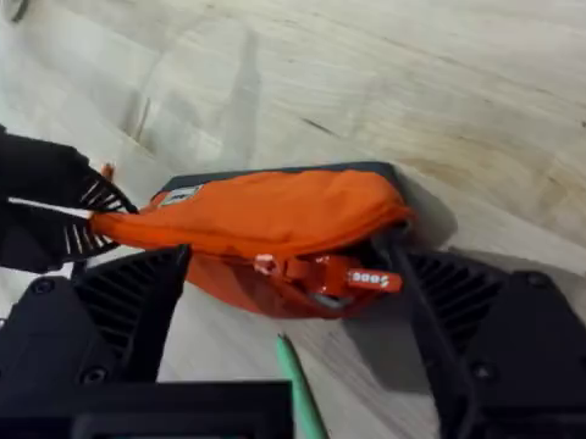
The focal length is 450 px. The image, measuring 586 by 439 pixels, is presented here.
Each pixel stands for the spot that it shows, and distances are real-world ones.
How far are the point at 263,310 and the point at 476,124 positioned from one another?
0.15m

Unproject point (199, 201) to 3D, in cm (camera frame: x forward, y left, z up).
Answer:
(26.3, 5.5, 1.1)

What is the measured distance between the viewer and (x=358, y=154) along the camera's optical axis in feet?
0.93

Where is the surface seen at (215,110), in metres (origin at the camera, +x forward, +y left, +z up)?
(0.376, 0.066, 0.093)

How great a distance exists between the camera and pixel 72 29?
0.57 meters

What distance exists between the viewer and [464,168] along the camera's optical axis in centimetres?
24.0

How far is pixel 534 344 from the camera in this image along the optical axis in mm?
115

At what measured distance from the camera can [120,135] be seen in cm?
47.3

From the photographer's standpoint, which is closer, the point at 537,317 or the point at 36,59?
the point at 537,317

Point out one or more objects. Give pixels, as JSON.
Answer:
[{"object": "green pen", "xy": [300, 396]}]

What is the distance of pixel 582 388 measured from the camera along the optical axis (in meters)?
0.10

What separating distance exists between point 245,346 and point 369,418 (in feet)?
0.35

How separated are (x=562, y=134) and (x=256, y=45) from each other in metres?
0.23

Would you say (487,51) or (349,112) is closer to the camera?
(487,51)

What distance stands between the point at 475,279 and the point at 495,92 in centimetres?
13.0

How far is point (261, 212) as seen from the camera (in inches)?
9.11

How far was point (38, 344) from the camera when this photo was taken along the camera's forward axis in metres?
0.12

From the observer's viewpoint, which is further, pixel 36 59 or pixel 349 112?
pixel 36 59
